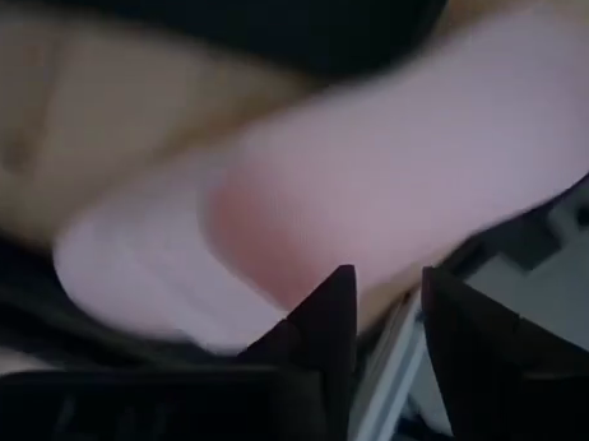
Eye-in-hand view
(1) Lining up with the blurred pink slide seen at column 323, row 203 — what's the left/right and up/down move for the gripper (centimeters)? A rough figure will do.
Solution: 2 left, 0 up
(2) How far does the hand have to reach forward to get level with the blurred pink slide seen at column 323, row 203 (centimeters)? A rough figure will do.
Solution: 7
